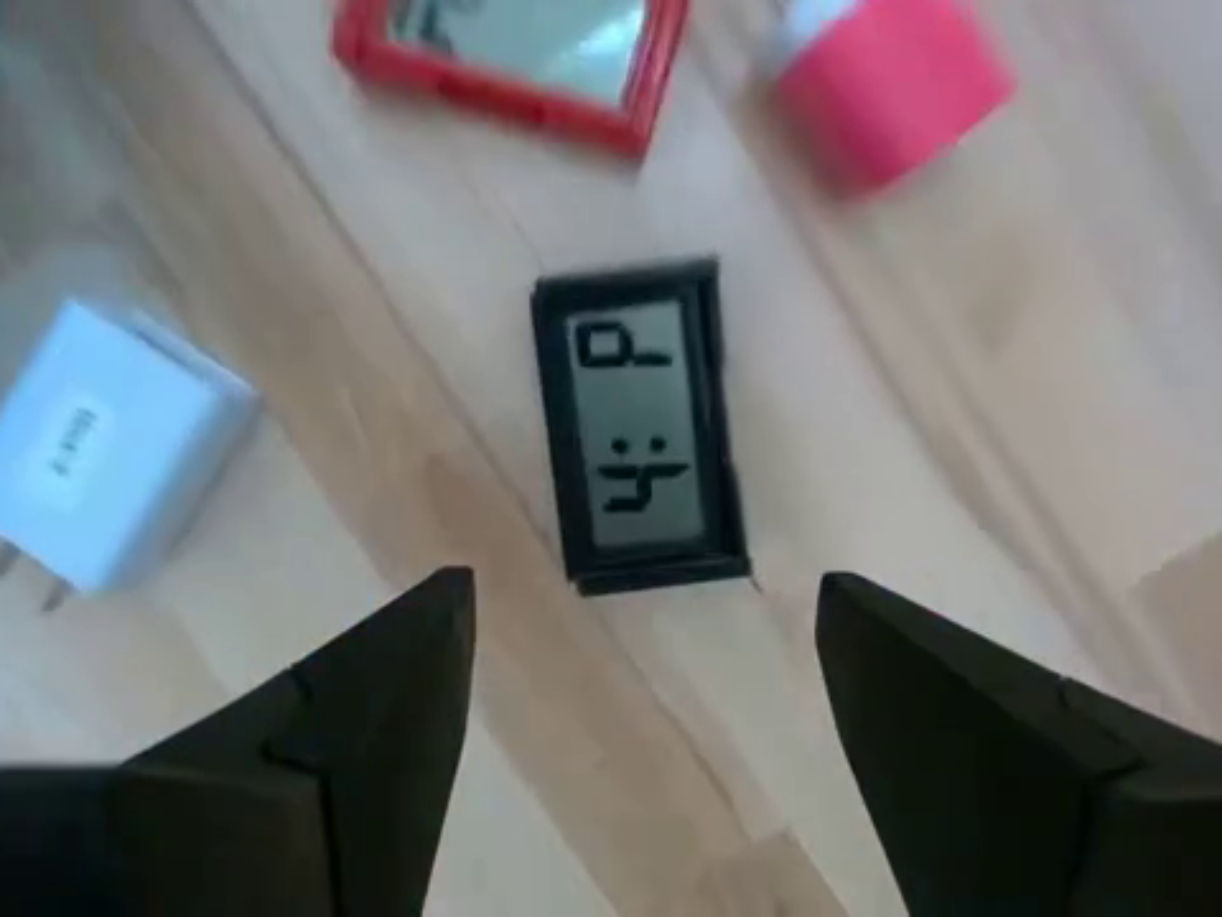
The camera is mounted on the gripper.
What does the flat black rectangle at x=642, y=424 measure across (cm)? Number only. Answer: 3.4
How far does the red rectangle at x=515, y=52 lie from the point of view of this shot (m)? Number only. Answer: 0.162
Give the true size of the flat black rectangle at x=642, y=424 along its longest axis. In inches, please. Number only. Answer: 2.4
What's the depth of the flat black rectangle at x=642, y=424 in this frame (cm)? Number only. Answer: 15.6
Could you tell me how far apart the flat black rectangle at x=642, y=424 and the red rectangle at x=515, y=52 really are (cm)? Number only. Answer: 7.8
